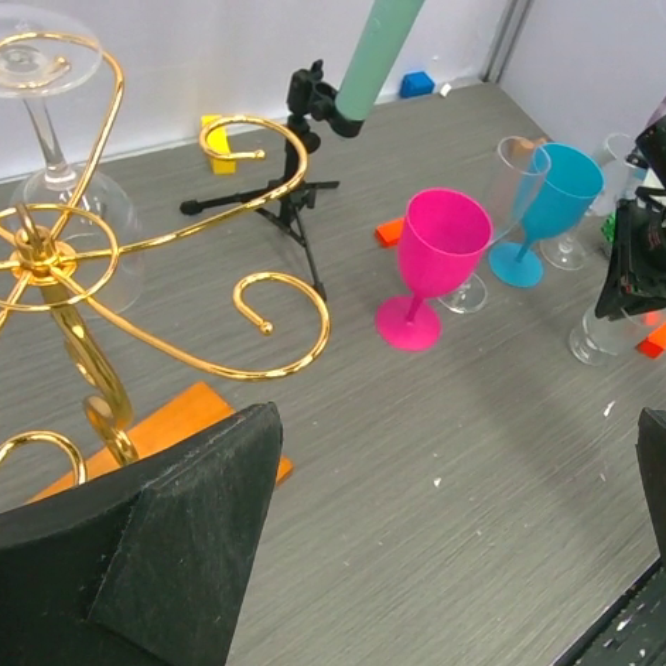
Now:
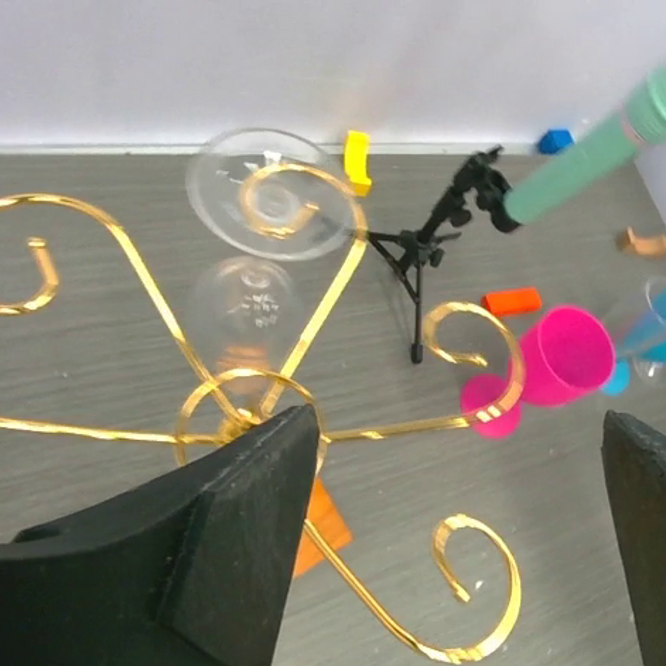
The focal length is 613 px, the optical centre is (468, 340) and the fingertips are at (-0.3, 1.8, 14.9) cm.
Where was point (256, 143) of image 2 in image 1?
[2, 19]
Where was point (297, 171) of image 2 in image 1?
[44, 40]
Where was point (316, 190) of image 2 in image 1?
[65, 51]
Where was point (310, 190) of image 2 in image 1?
[60, 47]
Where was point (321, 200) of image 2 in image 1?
[74, 60]
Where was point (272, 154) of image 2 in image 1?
[14, 30]
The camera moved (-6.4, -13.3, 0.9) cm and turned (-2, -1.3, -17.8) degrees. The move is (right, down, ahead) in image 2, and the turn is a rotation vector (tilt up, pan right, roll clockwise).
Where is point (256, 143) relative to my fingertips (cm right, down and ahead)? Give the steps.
Same point in image 1: (2, 19)
Lens distortion: small
Without the rotation = (2, 19) rotated by (2, 1.3, 17.8) degrees = (137, -131)
Disparity in y = -131 - 143 = -274 px
Pixels from centre = -131 - 340 = -471 px
Depth = (focal length · move down - pixels from centre · move ahead) / disparity = (613 · (-13.3) - (-471) · 0.9) / (-274) = (-8152.9 - (-423.9)) / (-274) = -7729 / (-274) = 28.2 cm
Right of the camera = (x - centre x) · depth / focal length = (256 - 468) · 28.2 / 613 = -9.8 cm
Down from the camera = (y - centre y) · depth / focal length = (143 - 340) · 28.2 / 613 = -9.1 cm
From the fingertips = (right, down, depth) - fingertips = (-9.8, -9.1, 28.2) - (-0.3, 1.8, 14.9) = (-9.5, -10.9, 13.3) cm
Between the fingers? no
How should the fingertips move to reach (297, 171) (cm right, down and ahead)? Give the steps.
Same point in image 1: (44, 40)
Lens distortion: small
Without the rotation = (44, 40) rotated by (2, 1.3, 17.8) degrees = (171, -97)
Disparity in y = -97 - 171 = -268 px
Pixels from centre = -97 - 340 = -437 px
Depth = (focal length · move down - pixels from centre · move ahead) / disparity = (613 · (-13.3) - (-437) · 0.9) / (-268) = (-8152.9 - (-393.3)) / (-268) = -7759.6 / (-268) = 29.0 cm
Right of the camera = (x - centre x) · depth / focal length = (297 - 468) · 29.0 / 613 = -8.1 cm
Down from the camera = (y - centre y) · depth / focal length = (171 - 340) · 29.0 / 613 = -8.0 cm
From the fingertips = (right, down, depth) - fingertips = (-8.1, -8.0, 29.0) - (-0.3, 1.8, 14.9) = (-7.8, -9.8, 14.1) cm
Between the fingers? no
